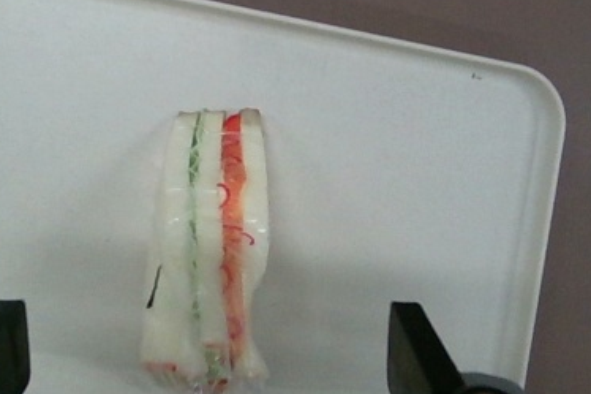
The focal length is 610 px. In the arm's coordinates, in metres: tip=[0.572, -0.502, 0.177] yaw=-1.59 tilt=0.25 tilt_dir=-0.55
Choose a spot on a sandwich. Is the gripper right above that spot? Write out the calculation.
Sandwich: pixel (209, 255)
Where the gripper would land: (199, 245)
Gap right in the picture ≈ 0.004 m
Gap up in the picture ≈ -0.004 m
Picture right, in the arm's axes = (cos(yaw), sin(yaw)) = (cos(-1.59), sin(-1.59)) = (-0.019, -1.000)
Picture up, in the arm's axes = (-sin(yaw), cos(yaw)) = (1.000, -0.019)
Move = gap right · picture right + gap up · picture up = 0.004 · (-0.019, -1.000) + (-0.004) · (1.000, -0.019) = (-0.004, -0.004) m
Goal = tip + move = (0.572, -0.502) + (-0.004, -0.004) = (0.568, -0.506) m
Distance to move = √((-0.004)² + (-0.004)²) = 0.006 m
Lined up (within 0.02 m)? 0.006 < 0.02, so yes
